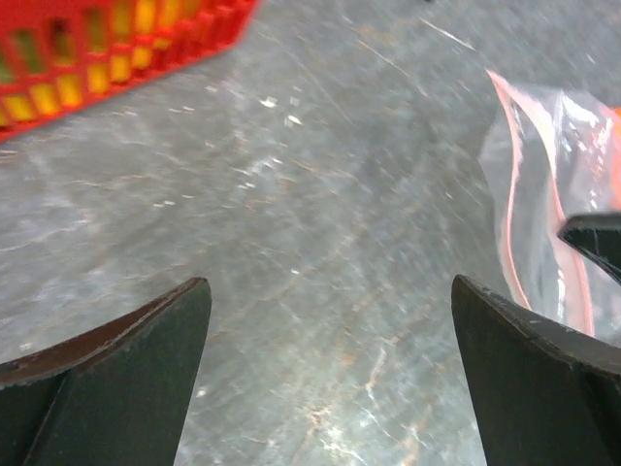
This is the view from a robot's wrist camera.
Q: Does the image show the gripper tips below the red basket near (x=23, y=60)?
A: Yes.
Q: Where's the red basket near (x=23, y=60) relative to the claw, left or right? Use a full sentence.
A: To grasp the red basket near (x=23, y=60), the jaws have to slide left.
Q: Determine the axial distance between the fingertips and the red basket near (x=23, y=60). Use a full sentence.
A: Along the gripper's pointing direction, the red basket near (x=23, y=60) lies ahead of the fingertips by 5 inches.
